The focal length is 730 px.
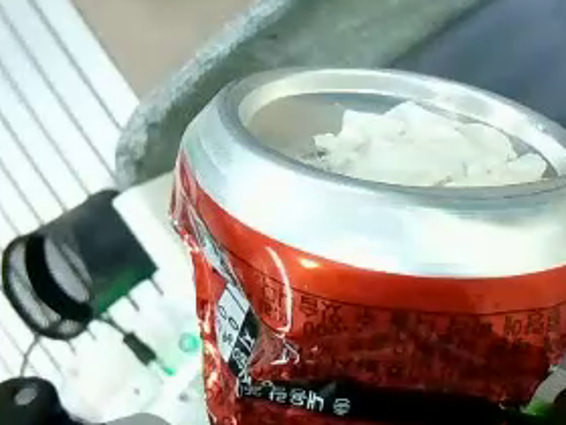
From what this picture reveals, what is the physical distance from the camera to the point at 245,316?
0.328ft

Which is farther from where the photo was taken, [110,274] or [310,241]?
[110,274]

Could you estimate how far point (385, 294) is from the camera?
9.0 cm

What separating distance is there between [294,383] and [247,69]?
0.212m

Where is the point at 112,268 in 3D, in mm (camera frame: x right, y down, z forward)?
(-123, 41, 522)

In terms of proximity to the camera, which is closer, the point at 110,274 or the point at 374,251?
the point at 374,251

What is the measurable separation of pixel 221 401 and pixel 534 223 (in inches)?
1.98

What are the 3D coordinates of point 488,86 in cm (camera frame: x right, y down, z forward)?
(8.6, -5.3, 29.9)

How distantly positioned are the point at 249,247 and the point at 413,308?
2.2cm

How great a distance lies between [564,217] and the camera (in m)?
0.095

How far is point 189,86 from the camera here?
0.789ft

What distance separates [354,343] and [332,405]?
1.1cm

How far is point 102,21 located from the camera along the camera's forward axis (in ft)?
1.172

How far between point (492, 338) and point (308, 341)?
0.024m

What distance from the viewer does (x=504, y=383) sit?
0.325 ft

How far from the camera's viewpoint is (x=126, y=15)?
13.87 inches

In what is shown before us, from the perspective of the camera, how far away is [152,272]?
0.549m

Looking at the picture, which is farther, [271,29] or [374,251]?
[271,29]

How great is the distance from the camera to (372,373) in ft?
0.317

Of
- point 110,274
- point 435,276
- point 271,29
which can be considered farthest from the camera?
point 110,274

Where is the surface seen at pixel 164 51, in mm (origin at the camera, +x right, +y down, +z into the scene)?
(-59, -79, 355)

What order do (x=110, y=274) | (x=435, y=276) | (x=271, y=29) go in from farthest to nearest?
(x=110, y=274)
(x=271, y=29)
(x=435, y=276)

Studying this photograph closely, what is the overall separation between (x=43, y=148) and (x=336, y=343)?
524mm
